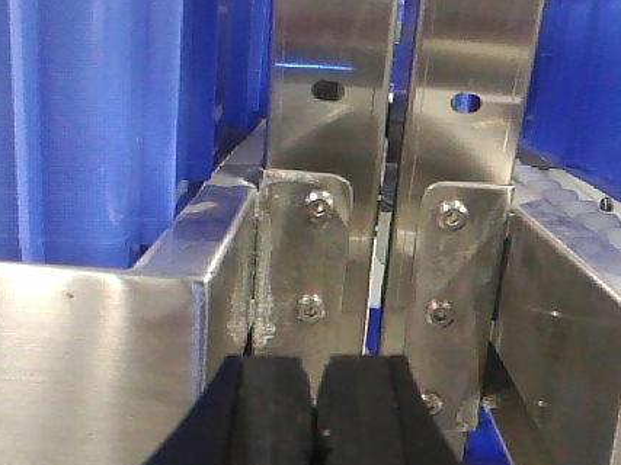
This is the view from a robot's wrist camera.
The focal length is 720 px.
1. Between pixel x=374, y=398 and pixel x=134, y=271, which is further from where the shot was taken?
pixel x=134, y=271
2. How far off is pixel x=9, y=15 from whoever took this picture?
~19.3 centimetres
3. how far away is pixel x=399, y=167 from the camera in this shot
~27.0 centimetres
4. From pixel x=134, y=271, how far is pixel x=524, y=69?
~16.9 centimetres
